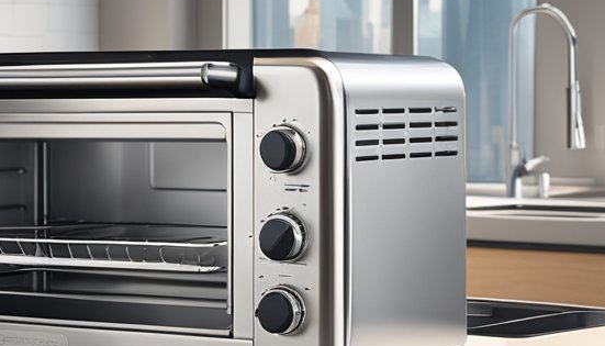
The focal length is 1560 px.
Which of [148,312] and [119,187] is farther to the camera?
[119,187]

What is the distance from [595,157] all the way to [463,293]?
2792mm

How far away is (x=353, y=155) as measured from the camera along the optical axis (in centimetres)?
122

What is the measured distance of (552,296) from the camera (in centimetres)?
334

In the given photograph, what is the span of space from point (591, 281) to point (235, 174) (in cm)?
215

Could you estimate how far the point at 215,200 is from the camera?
4.88 feet

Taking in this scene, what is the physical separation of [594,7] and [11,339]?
116 inches

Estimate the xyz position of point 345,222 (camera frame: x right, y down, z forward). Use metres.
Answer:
(0.03, 0.04, 1.21)

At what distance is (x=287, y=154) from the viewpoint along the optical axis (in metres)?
1.20

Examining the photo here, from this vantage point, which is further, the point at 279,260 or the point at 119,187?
the point at 119,187

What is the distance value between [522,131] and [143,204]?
2.99 metres

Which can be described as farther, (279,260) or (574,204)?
(574,204)

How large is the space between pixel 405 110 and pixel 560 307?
0.70 m

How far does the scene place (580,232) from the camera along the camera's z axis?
3.27m

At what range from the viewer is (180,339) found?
4.19ft

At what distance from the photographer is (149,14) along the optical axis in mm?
5015

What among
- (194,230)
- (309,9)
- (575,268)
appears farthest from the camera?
(309,9)

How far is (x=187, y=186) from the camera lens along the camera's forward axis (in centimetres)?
153

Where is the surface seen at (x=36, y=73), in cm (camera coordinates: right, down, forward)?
(-22, -8, 132)

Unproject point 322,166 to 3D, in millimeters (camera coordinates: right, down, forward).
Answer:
(15, -5, 1196)

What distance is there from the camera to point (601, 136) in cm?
409

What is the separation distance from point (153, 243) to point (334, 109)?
228mm

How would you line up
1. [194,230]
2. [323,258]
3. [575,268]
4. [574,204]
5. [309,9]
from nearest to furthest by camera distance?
[323,258] → [194,230] → [575,268] → [574,204] → [309,9]
